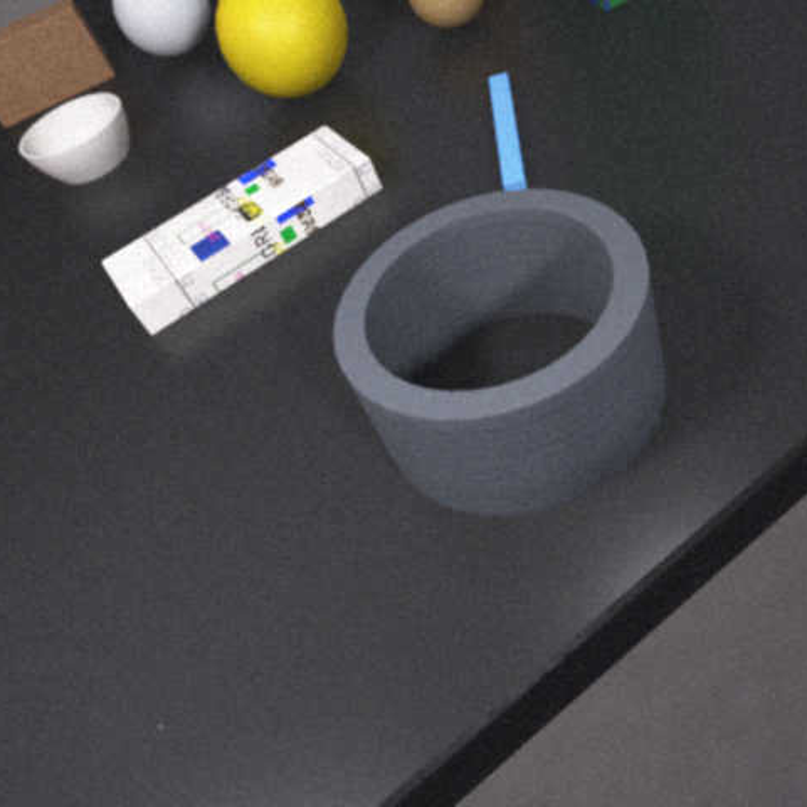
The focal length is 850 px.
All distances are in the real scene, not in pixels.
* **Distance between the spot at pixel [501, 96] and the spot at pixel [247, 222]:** 0.132 metres
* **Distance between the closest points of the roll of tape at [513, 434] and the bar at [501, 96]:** 0.063 metres
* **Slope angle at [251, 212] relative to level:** 0°
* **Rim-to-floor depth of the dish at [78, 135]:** 0.020 metres
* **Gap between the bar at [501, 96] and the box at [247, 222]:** 0.056 metres
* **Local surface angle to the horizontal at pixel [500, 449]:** 90°
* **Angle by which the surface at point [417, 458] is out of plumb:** 0°
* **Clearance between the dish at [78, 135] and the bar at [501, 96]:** 0.204 metres
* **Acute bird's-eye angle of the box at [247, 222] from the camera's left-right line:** 31°
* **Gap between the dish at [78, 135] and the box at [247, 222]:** 0.105 metres
